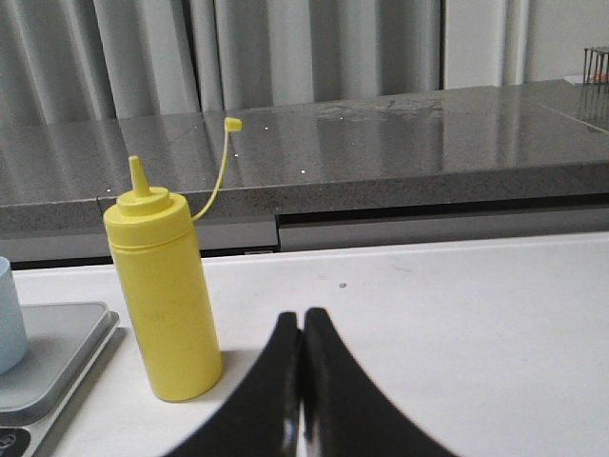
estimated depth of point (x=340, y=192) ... 58 centimeters
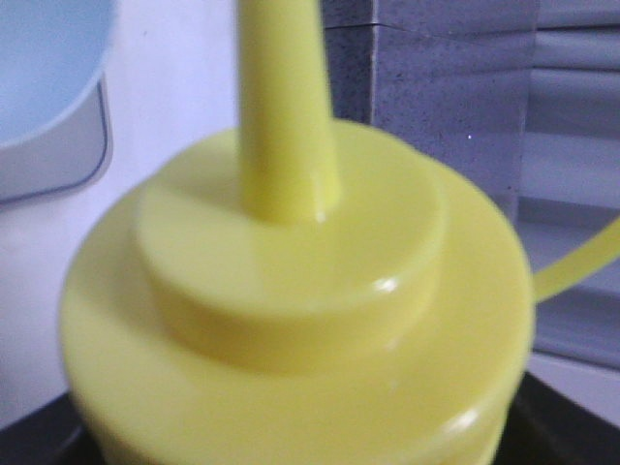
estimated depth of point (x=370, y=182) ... 6 centimeters
